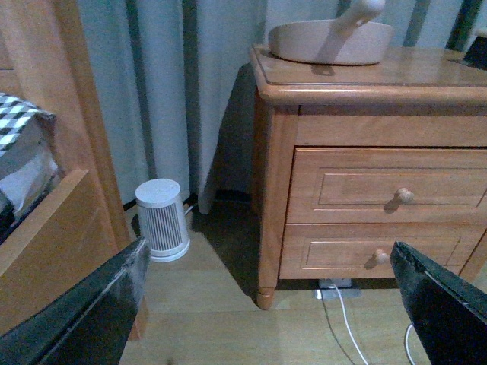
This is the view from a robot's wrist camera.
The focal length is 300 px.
Prompt: Which side of the fingers is the black-and-white checked cover at (17, 112) on, and how far over (millimetres)?
Response: left by 251 mm

Prompt: Is the black-and-white checked cover at (17, 112) beyond where the jaws end up after a 110 mm advance along their pointing direction? Answer yes or no.
Response: yes

